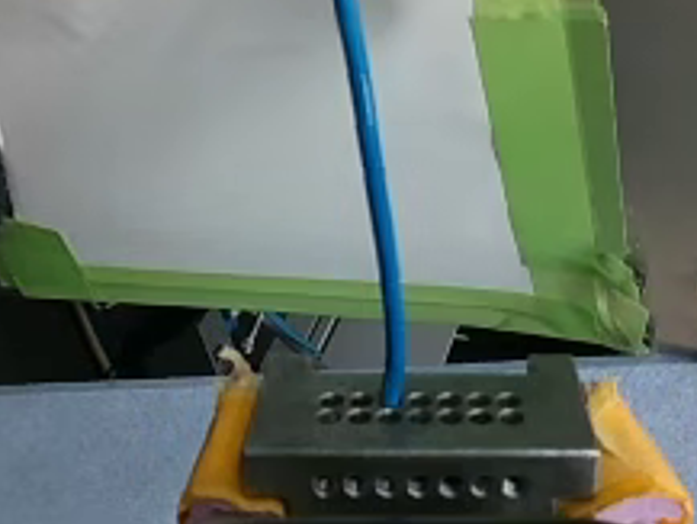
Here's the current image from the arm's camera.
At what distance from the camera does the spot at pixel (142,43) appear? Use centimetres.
38.8
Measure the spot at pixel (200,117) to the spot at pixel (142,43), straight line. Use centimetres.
3.6
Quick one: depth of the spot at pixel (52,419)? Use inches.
18.6
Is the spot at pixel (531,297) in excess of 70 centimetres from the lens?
No
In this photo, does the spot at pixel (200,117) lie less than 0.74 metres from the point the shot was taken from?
Yes
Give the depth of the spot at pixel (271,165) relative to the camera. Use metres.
0.397
